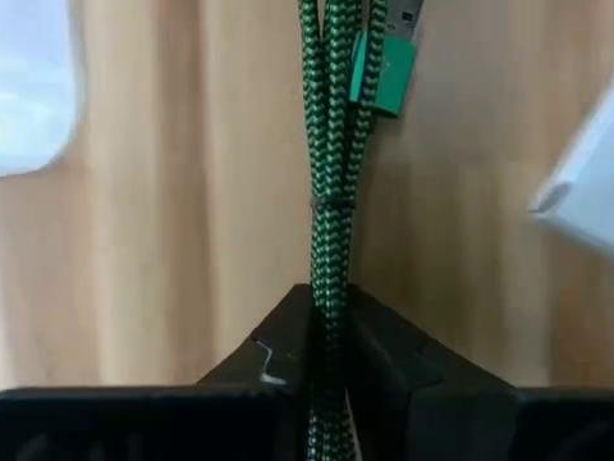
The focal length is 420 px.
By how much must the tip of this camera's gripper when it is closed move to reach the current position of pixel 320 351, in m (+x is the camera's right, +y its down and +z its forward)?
(-0.004, 0.007, -0.017)

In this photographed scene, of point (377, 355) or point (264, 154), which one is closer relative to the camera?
point (377, 355)

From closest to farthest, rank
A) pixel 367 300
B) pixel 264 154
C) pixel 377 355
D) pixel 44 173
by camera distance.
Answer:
pixel 377 355
pixel 367 300
pixel 264 154
pixel 44 173

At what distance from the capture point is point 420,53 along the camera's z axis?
4.11 inches

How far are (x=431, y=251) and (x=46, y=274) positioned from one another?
127mm

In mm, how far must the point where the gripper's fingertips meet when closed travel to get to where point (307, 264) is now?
14

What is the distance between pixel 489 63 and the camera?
0.330 ft

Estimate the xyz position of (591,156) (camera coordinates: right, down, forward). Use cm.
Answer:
(5.7, -1.5, 8.4)

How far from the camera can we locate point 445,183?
0.10m

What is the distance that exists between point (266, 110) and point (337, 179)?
3.4cm

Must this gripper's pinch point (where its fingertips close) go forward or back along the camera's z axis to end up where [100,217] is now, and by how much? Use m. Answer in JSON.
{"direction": "forward", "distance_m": 0.023}

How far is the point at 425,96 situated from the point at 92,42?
0.345 ft

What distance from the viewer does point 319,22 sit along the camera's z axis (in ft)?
0.33

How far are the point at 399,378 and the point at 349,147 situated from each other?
2.26 inches

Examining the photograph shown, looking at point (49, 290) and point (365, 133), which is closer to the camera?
point (365, 133)

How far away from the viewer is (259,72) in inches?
4.58

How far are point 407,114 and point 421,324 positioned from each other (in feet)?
0.18

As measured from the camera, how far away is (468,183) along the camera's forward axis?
103mm

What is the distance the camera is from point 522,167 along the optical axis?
3.94 inches

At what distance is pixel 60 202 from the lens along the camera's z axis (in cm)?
13.7

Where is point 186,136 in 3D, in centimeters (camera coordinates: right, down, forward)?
(-3.6, -2.8, 12.3)

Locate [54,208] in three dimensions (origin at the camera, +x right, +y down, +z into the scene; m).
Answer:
(-0.086, -0.008, 0.138)

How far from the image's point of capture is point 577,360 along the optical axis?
0.10m

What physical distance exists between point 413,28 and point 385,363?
81mm

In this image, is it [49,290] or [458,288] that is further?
[49,290]

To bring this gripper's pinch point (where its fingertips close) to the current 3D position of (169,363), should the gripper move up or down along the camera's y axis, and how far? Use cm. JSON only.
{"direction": "down", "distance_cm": 2.2}

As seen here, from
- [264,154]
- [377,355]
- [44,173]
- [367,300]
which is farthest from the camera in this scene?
[44,173]
